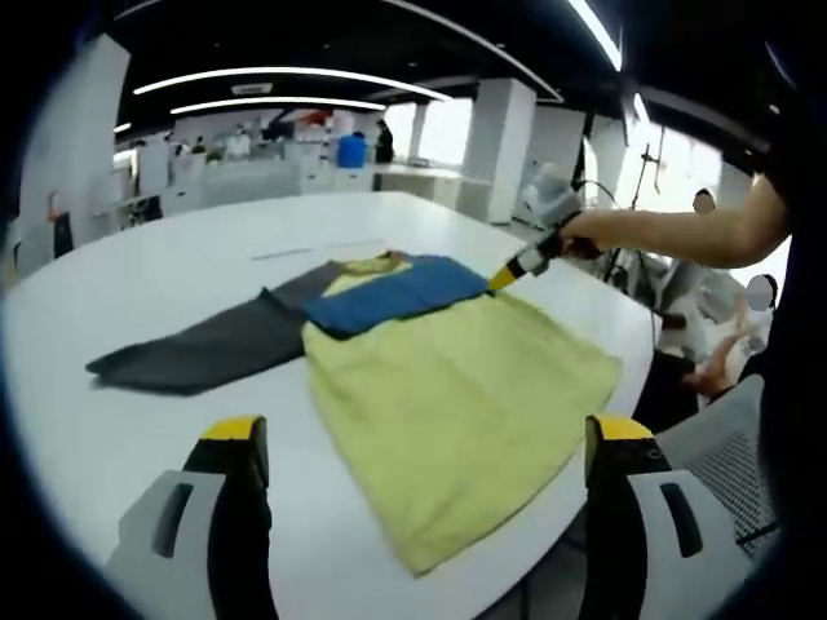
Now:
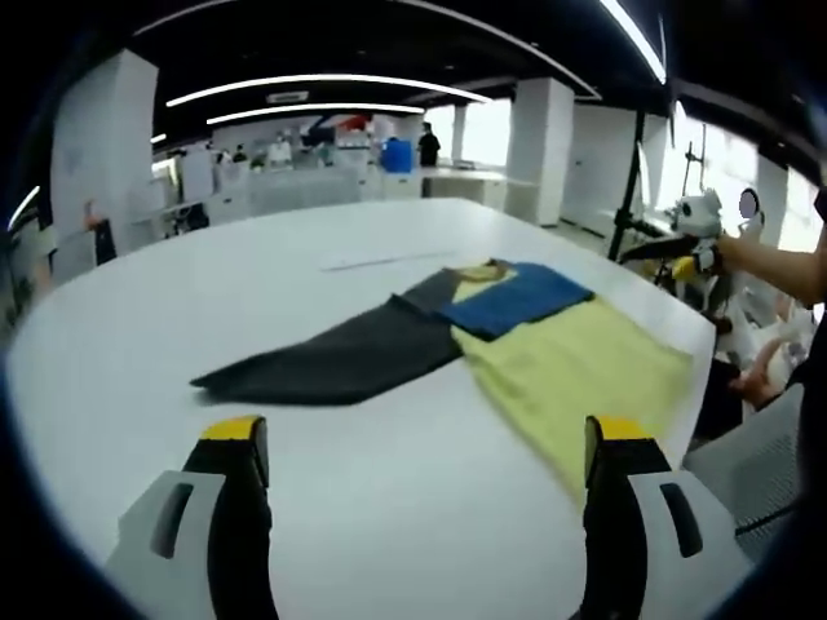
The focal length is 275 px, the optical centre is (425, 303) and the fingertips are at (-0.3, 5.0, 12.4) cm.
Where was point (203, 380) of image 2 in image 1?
[94, 365]
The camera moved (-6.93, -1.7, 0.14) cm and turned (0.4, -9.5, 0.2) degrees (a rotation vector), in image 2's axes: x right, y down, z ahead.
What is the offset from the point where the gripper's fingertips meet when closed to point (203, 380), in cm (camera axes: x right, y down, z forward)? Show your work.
Match in image 1: (94, 365)
Lens distortion: too large to triangulate
Depth ~ 21.4 cm
Right of the camera ~ -23.8 cm
Down from the camera ~ 8.3 cm
Offset = (right, down, depth) - fingertips = (-23.8, 8.3, 21.4) - (-0.3, 5.0, 12.4) = (-23.5, 3.3, 9.0) cm
Between the fingers? no
